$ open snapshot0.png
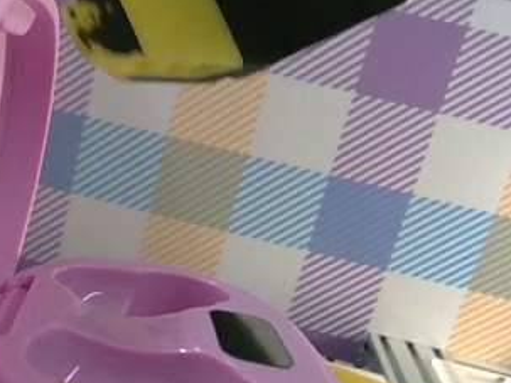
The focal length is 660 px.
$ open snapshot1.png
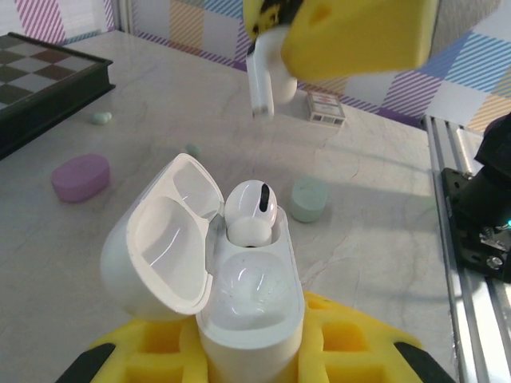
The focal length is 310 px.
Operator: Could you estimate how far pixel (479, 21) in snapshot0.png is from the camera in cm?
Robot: 67.4 cm
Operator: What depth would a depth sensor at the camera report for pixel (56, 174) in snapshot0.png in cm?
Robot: 69.6 cm
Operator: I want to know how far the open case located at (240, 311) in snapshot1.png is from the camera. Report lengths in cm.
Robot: 5.8 cm
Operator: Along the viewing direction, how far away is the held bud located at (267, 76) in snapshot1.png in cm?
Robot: 8.8 cm
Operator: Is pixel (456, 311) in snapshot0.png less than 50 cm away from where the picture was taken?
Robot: no
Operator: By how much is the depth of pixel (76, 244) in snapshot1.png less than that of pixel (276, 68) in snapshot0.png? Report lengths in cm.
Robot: 38.9 cm
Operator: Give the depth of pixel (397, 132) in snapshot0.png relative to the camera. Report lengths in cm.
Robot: 70.1 cm
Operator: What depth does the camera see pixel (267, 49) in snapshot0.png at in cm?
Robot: 22.7 cm
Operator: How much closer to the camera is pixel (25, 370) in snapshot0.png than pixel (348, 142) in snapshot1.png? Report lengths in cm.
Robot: 45.1 cm
